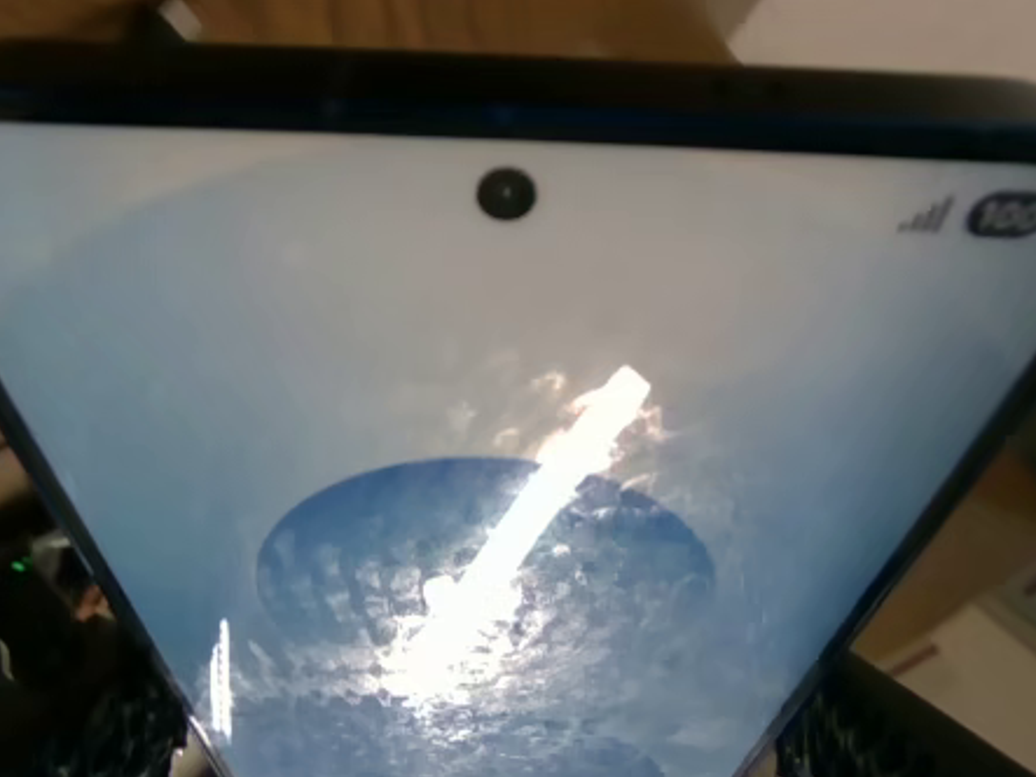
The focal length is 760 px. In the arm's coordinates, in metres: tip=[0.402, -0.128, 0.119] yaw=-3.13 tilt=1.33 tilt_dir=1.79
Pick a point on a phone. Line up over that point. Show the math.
Phone: at (506, 363)
Going straight down, the gripper lands at: (480, 677)
Gap right in the picture ≈ 0.028 m
Gap up in the picture ≈ 0.034 m
Picture right, in the arm's axes = (cos(yaw), sin(yaw)) = (cos(-3.13), sin(-3.13)) = (-1.000, -0.012)
Picture up, in the arm's axes = (-sin(yaw), cos(yaw)) = (0.012, -1.000)
Move = gap right * picture right + gap up * picture up = 0.028 * (-1.000, -0.012) + 0.034 * (0.012, -1.000) = (-0.028, -0.034) m
Goal = tip + move = (0.402, -0.128) + (-0.028, -0.034) = (0.374, -0.162) m
Length of the move = sqrt((-0.028)^2 + (-0.034)^2) = 0.044 m
Already lined up (within 0.02 m)? 0.044 >= 0.02, so no
